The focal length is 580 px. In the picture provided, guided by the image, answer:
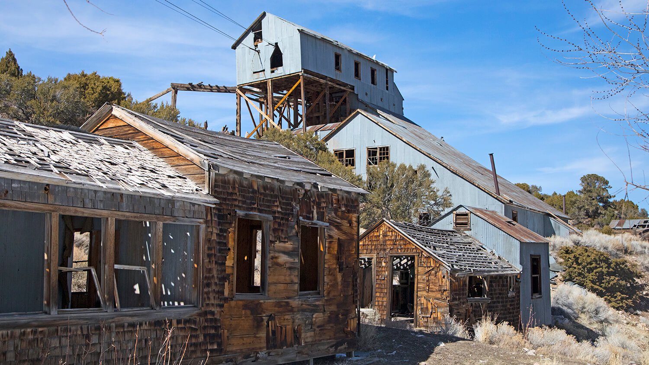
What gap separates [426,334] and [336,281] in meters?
5.32

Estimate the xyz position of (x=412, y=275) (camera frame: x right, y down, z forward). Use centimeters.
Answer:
(344, 361, 2264)

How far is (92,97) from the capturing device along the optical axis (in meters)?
29.2

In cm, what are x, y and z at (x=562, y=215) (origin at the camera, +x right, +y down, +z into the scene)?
(1502, 209, 3669)

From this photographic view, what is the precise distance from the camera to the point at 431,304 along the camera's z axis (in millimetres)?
18609

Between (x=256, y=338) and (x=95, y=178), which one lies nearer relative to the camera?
(x=95, y=178)

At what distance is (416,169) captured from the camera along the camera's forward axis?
29422mm

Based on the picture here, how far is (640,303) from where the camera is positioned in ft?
101

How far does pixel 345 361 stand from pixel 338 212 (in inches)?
120

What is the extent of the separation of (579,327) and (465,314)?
960cm

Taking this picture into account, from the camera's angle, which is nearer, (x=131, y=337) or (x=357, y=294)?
(x=131, y=337)

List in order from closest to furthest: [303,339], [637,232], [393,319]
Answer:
[303,339] → [393,319] → [637,232]

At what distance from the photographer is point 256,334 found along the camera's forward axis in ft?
33.1

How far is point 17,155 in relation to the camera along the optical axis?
7.69 meters

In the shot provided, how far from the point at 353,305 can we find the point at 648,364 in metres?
8.04

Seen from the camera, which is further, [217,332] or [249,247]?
[249,247]

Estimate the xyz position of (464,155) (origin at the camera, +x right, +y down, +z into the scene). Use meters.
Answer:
(9.24, -1.75, 38.28)

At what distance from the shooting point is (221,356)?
30.9ft

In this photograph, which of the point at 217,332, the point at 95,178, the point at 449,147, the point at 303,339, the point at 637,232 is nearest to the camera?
the point at 95,178

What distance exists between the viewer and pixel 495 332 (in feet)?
54.4

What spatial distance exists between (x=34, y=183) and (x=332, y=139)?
27050 mm

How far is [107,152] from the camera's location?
31.9 ft

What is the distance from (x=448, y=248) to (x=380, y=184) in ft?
28.9
